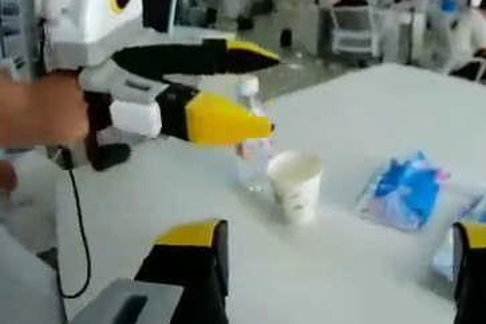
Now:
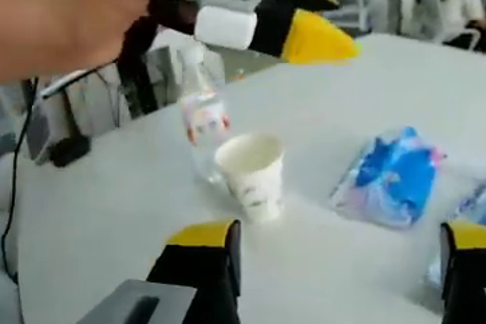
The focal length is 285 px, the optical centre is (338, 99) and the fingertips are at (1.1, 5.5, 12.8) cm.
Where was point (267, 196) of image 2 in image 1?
[306, 201]
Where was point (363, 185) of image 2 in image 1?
[382, 196]
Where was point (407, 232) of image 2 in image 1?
[415, 234]
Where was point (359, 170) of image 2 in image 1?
[377, 185]
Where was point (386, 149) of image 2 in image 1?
[400, 168]
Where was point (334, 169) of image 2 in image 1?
[357, 183]
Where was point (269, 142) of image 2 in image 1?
[312, 159]
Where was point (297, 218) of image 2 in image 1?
[327, 220]
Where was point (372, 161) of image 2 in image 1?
[389, 178]
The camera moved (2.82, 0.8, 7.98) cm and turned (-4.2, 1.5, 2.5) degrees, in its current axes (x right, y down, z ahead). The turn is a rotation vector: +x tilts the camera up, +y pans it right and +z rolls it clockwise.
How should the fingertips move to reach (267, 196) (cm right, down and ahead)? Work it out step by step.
In image 1: (306, 201)
Lens distortion: too large to triangulate
Depth by eye ≈ 26.5 cm
Right of the camera ≈ -7.0 cm
Down from the camera ≈ 9.6 cm
Offset = (right, down, depth) − fingertips = (-7.0, 9.6, 26.5) − (1.1, 5.5, 12.8) = (-8.1, 4.1, 13.7) cm
Would closing now pinch that exact spot? no
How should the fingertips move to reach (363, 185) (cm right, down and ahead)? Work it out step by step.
In image 1: (382, 196)
Lens distortion: too large to triangulate
Depth by eye ≈ 28.0 cm
Right of the camera ≈ 2.6 cm
Down from the camera ≈ 8.7 cm
Offset = (right, down, depth) − fingertips = (2.6, 8.7, 28.0) − (1.1, 5.5, 12.8) = (1.5, 3.2, 15.2) cm
Would closing now pinch that exact spot? no
